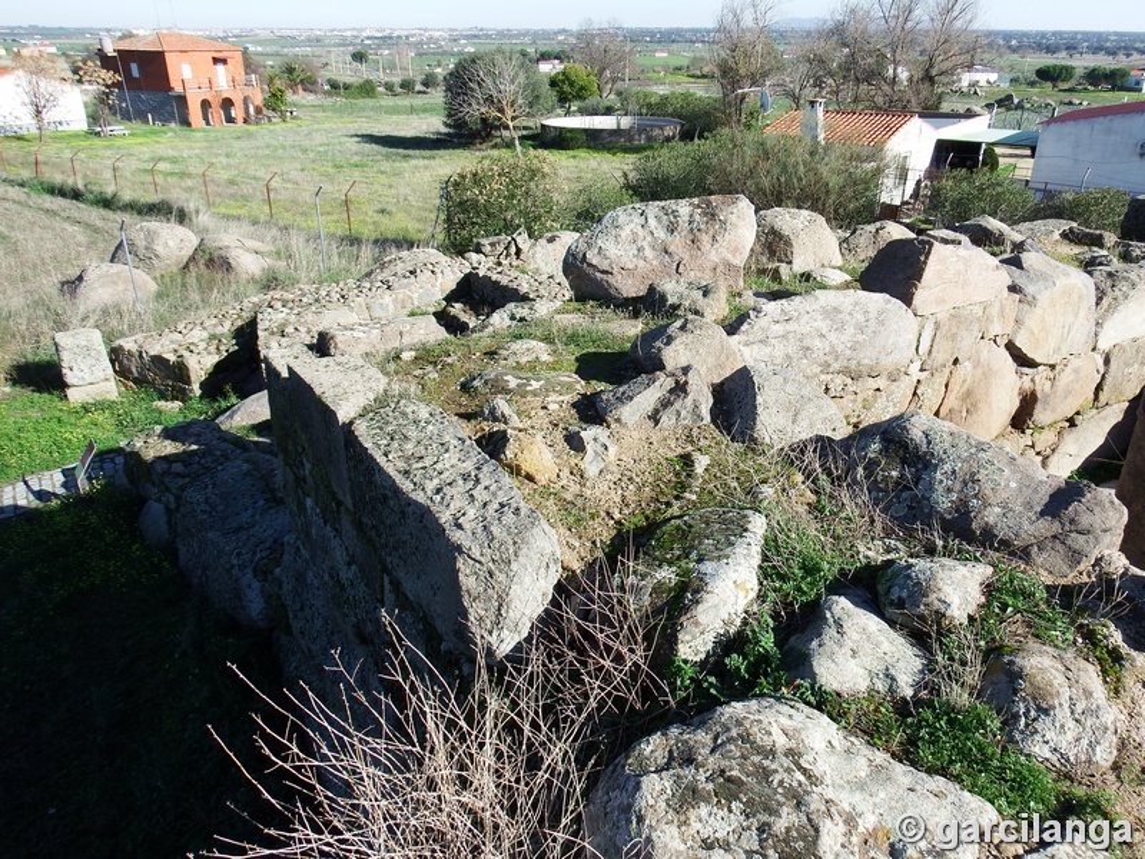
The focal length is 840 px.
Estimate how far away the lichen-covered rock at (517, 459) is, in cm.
380.9
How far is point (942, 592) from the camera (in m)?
2.938
